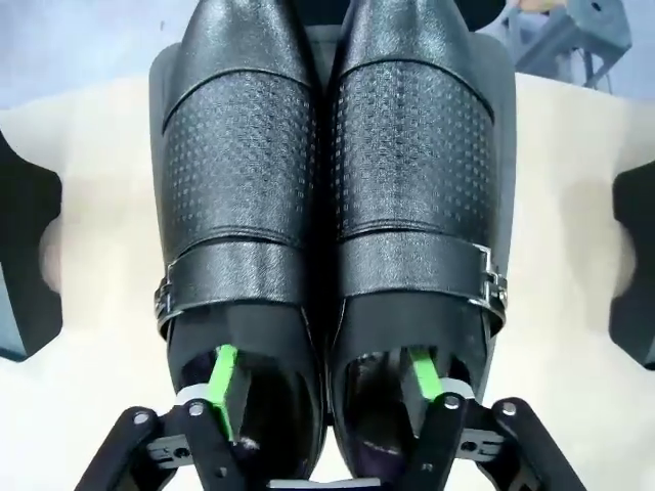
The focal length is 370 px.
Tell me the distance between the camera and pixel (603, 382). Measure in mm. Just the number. 294
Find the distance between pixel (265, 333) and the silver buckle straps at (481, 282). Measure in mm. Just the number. 78
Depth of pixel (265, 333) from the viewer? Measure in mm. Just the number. 118
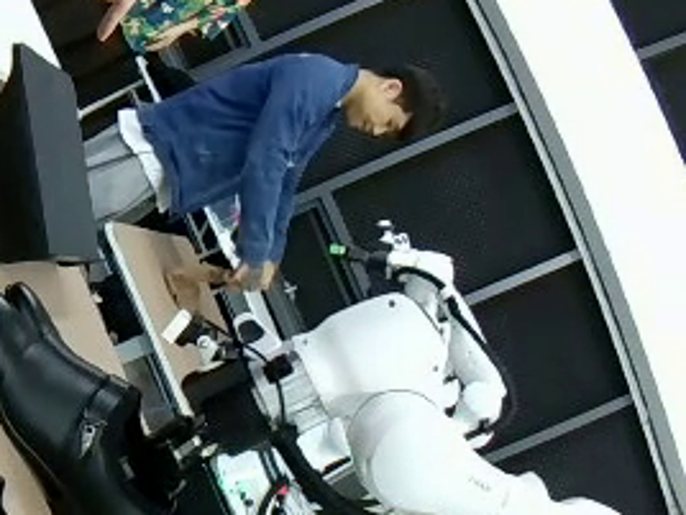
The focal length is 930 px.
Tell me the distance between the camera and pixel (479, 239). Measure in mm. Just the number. 5102
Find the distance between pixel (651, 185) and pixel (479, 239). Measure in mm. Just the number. 992
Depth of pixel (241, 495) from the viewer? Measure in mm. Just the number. 2232
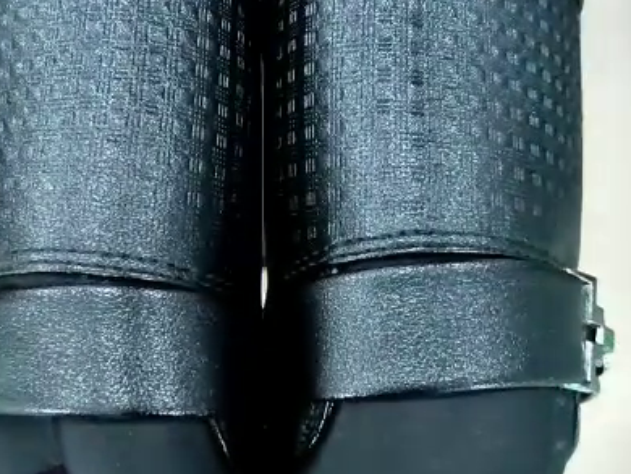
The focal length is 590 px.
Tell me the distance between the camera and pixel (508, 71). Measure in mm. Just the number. 98
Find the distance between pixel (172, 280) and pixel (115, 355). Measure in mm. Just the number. 15
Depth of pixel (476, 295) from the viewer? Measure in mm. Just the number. 94
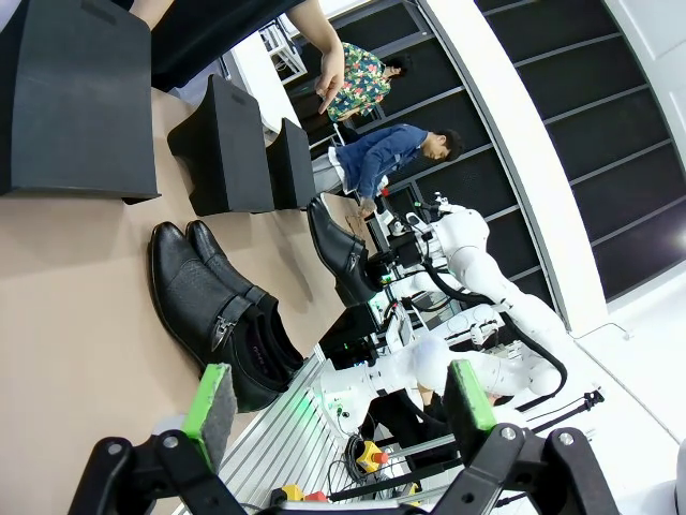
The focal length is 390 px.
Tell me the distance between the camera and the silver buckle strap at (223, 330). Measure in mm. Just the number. 439
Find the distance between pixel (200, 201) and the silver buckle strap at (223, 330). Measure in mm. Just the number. 268
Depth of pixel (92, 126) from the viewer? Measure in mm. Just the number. 321
